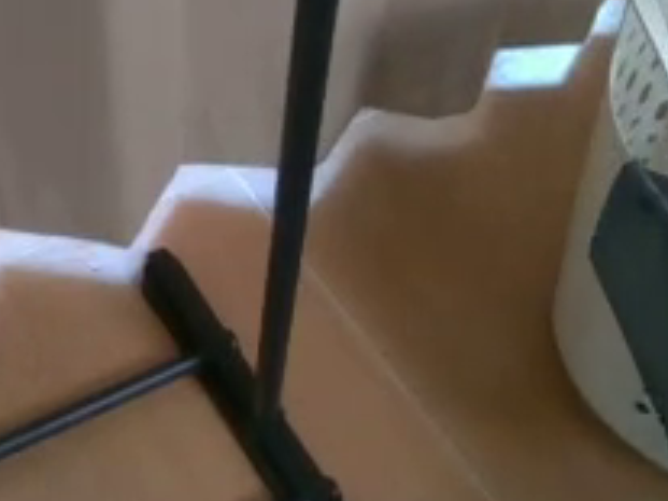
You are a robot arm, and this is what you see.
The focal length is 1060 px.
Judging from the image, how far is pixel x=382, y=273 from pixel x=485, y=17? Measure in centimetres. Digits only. 27
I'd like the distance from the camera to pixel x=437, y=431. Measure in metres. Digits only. 0.97
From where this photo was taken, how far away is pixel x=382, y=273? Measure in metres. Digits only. 1.08
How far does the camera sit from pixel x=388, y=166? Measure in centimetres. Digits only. 117
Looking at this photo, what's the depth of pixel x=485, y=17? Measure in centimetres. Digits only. 108
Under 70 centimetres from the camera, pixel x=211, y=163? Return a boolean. False
